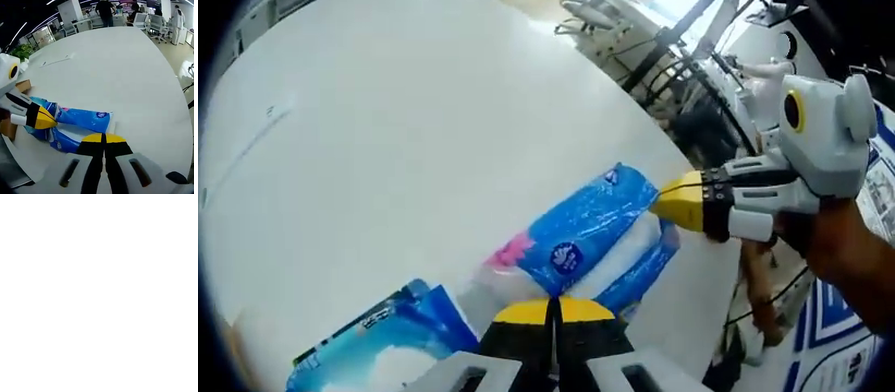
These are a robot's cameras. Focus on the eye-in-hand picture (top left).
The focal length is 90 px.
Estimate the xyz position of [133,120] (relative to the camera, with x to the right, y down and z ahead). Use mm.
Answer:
(76, 52, 165)

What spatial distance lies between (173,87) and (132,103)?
0.480ft

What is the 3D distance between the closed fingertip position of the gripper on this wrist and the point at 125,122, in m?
0.06

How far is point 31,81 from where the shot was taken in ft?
1.31

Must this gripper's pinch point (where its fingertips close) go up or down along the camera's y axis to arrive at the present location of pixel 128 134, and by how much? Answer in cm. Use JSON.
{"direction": "down", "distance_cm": 2.3}

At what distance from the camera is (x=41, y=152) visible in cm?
16.7

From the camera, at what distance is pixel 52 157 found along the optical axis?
0.516 ft

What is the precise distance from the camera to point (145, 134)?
0.464 feet

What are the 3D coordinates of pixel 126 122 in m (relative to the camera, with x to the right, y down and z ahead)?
(0.062, 0.055, 0.167)

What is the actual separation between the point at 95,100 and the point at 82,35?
713 mm

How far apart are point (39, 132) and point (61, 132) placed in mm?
83

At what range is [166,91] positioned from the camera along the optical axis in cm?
17.4

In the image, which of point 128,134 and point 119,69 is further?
point 119,69

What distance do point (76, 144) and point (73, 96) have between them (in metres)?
0.15

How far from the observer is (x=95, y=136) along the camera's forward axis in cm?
9.4

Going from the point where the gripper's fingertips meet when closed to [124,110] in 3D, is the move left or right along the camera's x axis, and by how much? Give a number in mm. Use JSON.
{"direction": "right", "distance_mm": 41}

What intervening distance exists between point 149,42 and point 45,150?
0.65m

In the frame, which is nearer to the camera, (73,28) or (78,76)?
(78,76)

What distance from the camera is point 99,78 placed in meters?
0.26

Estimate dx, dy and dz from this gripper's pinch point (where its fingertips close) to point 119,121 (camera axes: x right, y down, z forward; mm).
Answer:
(26, 0, 46)

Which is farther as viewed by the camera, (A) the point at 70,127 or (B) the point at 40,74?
(B) the point at 40,74

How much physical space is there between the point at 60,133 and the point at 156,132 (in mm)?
194

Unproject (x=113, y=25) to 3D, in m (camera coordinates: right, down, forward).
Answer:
(0.460, -2.243, 1.939)

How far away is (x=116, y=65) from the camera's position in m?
0.27

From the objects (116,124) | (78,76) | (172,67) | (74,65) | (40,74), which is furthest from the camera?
(172,67)

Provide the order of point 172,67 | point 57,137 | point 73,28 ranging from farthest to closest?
point 73,28 → point 172,67 → point 57,137

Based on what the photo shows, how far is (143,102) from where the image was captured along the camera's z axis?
7.08 inches
